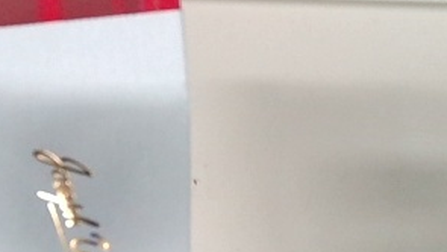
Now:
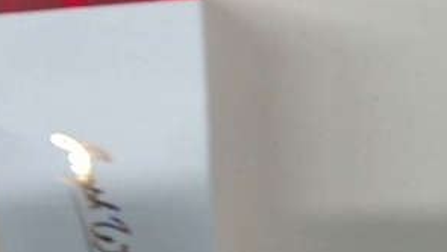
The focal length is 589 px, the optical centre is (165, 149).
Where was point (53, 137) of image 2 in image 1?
moved
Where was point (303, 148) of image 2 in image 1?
[261, 109]
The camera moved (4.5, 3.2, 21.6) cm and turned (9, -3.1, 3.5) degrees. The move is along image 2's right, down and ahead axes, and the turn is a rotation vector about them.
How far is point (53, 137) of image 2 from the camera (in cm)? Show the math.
Match in image 1: it moved, so can't triangulate
Estimated depth ≈ 9.4 cm
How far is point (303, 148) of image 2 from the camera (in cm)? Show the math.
Match in image 1: (261, 109)
Lens distortion: small
With the camera's turn undone = (261, 109) rotated by (-9, 3.1, -3.5) degrees = (294, 195)
Disparity in y = 195 - 148 = 47 px
Pixels from centre = 195 - 149 = 46 px
Depth = (focal length * move down - pixels from centre * move ahead) / disparity = (589 * 3.2 - 46 * 21.6) / 47 = (1884.8 - 993.6) / 47 = 891.2 / 47 = 19.0 cm
